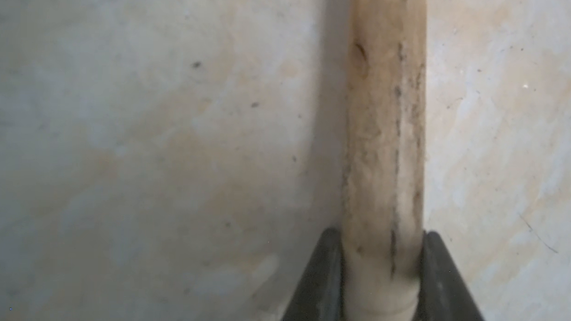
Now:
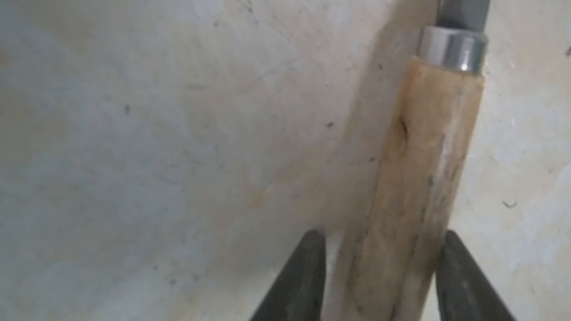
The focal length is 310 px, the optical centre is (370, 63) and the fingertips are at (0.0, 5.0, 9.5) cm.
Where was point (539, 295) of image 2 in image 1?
[457, 242]
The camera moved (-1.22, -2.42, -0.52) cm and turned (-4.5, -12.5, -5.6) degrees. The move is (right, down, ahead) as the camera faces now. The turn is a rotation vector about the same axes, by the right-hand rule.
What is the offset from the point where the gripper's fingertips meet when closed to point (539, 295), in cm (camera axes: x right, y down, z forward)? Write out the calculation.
Same point in image 1: (457, 242)
Lens distortion: small
Corrected for the turn = (457, 242) rotated by (4.5, 12.5, 5.6) degrees = (512, 235)
Disparity in y = 235 - 295 = -60 px
Pixels from centre = 235 - 63 = 172 px
Depth = (focal length · move down - pixels from centre · move ahead) / disparity = (310 · (-2.42) - 172 · (-0.52)) / (-60) = (-750.2 - (-89.44)) / (-60) = -660.76 / (-60) = 11.0 cm
Right of the camera ≈ 6.0 cm
Down from the camera ≈ 7.7 cm
Offset = (right, down, depth) - fingertips = (6.0, 7.7, 11.0) - (0.0, 5.0, 9.5) = (6.0, 2.7, 1.5) cm
Between the fingers? no
